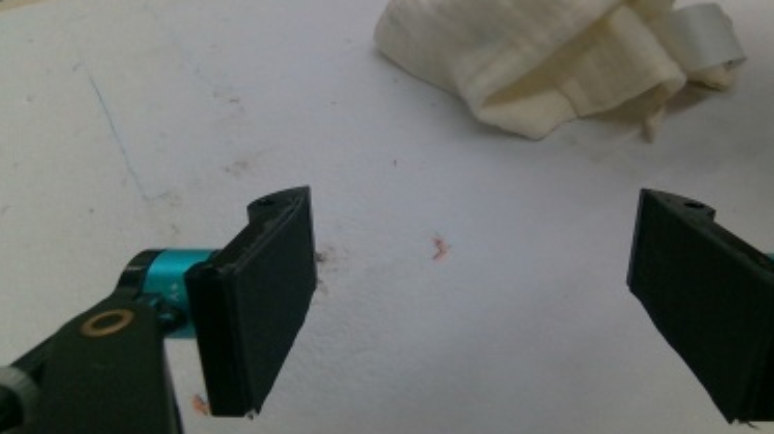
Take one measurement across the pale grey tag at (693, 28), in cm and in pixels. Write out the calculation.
Actual span ≈ 3.4 cm
Edges: (683, 8), (712, 66)
Span in the image = √((712 - 683)² + (66 - 8)²) = 65 px
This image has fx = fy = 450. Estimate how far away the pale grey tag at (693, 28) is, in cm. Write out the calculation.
Distance from the camera = focal length × actual span / span in the image = 450 × 3.4 / 65 = 23.5 cm
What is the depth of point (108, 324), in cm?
6.2
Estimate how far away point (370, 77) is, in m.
0.268
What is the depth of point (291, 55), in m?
0.285
